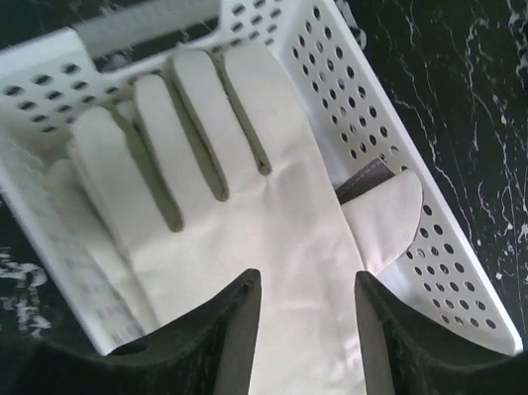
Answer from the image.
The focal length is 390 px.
How far is it, along the gripper's heading, from the fingertips to the glove near (221, 192) (millimetres)? Return JSON. Answer: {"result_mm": 97}
How far is it, along the gripper's heading, from the fingertips to the basket near (52, 78) (millimetres)? Return JSON. Answer: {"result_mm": 110}
Which way is the glove near (221, 192) from the fingertips, left or right, and how far (millimetres)? Return JSON. Use signs: + is left. Answer: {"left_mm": 57}
The basket near (52, 78), relative to the gripper: left side or right side? Return JSON. Answer: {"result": "left"}
